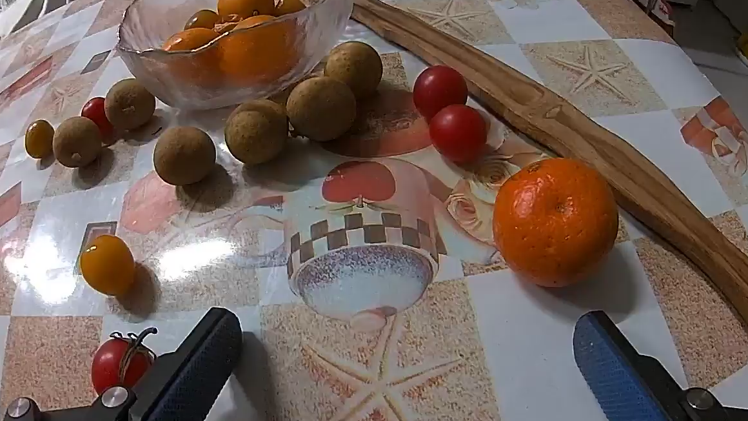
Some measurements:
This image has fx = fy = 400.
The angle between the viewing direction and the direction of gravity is 34°.
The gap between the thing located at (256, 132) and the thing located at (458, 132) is 52 mm.
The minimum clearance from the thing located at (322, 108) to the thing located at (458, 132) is 29 mm.
